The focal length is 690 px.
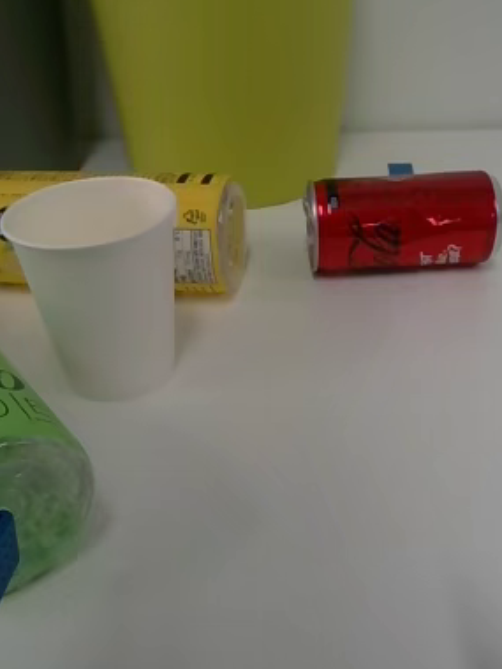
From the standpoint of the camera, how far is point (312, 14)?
42.6cm

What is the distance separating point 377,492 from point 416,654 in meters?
0.065

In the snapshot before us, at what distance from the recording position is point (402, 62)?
58.5 cm

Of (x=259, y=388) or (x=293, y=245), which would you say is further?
(x=293, y=245)

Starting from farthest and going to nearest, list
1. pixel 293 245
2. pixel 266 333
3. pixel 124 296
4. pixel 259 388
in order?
pixel 293 245
pixel 266 333
pixel 259 388
pixel 124 296

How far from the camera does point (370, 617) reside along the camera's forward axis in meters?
0.214

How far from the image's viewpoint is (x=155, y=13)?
1.357 feet

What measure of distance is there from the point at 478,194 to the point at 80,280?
221 mm

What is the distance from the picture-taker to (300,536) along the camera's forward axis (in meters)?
0.242

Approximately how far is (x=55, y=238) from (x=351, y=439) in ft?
0.508

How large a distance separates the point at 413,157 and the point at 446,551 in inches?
15.59

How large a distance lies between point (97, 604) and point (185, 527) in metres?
0.040

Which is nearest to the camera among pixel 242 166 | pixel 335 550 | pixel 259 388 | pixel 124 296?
pixel 335 550

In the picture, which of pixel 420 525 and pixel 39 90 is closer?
pixel 420 525

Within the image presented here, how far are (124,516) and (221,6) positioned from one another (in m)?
0.303

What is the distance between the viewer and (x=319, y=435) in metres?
0.285

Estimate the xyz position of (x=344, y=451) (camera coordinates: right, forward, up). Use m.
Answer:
(0.037, 0.276, -0.047)

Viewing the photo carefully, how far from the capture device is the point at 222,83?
435 millimetres

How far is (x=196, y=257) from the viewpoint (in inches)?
13.85

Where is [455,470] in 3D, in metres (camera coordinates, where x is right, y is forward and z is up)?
(0.078, 0.263, -0.052)

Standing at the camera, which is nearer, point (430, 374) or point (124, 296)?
point (124, 296)

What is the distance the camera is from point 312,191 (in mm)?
378

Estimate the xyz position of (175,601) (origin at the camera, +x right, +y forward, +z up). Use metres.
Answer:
(-0.024, 0.223, -0.086)
